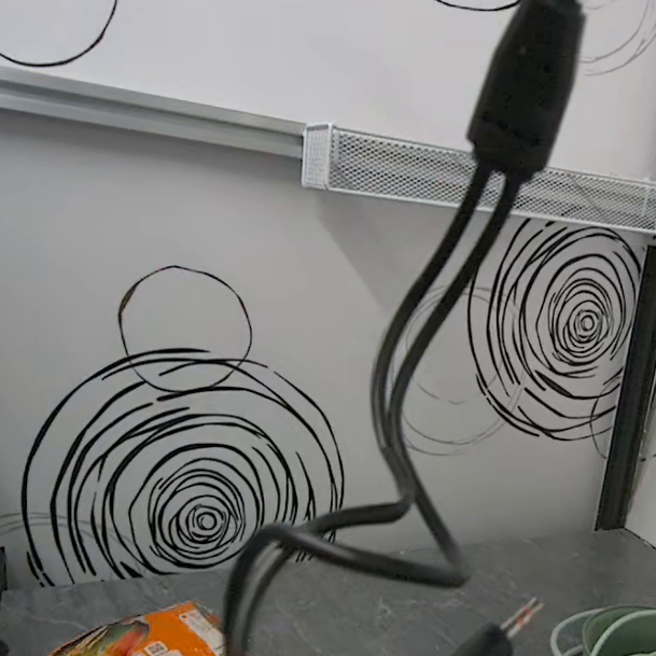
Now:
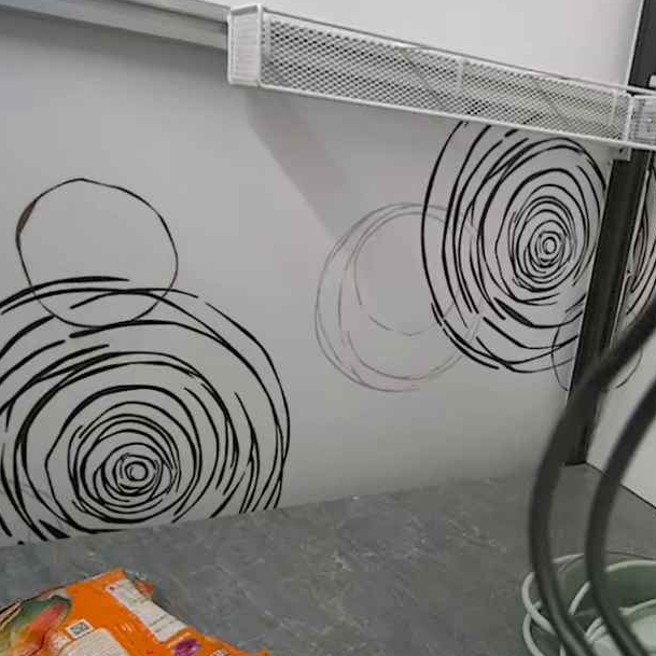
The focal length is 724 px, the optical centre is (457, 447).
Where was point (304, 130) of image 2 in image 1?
[365, 223]
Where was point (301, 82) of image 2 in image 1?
[363, 184]
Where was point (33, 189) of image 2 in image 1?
[135, 274]
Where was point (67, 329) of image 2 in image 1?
[155, 393]
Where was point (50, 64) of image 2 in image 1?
[155, 172]
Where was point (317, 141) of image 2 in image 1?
[376, 232]
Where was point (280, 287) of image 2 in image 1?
[340, 358]
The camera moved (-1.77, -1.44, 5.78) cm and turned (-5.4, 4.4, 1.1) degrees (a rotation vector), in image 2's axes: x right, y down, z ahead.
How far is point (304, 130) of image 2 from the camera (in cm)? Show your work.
In image 1: (365, 223)
Lens distortion: small, but non-square pixels can throw off triangulation
Depth by eye ≈ 66.4 cm
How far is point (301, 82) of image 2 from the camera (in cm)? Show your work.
In image 1: (363, 184)
Lens distortion: small, but non-square pixels can throw off triangulation
Depth by eye ≈ 55.3 cm
